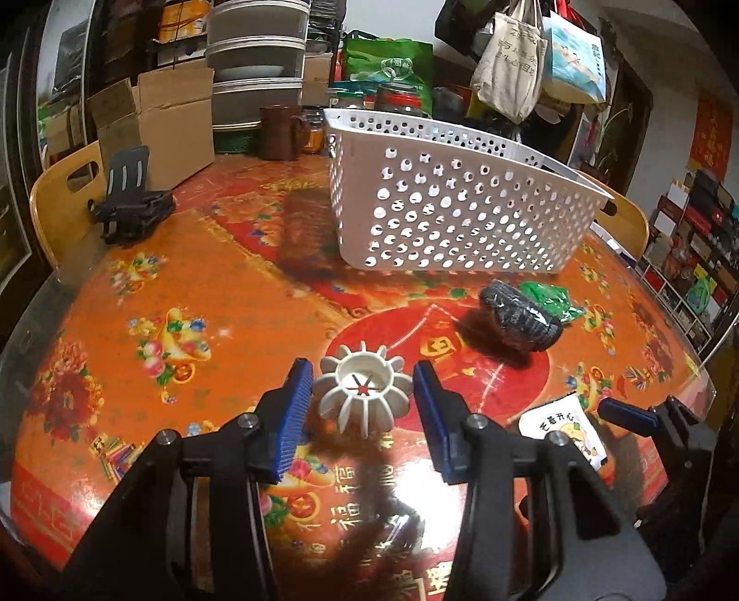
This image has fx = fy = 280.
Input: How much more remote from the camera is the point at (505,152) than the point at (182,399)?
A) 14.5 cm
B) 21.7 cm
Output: B
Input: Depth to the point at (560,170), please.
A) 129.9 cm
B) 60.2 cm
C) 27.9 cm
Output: C
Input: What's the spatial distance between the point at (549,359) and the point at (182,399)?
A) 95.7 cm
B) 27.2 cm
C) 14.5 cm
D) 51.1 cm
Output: B
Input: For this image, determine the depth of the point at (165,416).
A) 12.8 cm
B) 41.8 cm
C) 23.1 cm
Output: A
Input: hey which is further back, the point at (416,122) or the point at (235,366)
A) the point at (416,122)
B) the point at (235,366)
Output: A
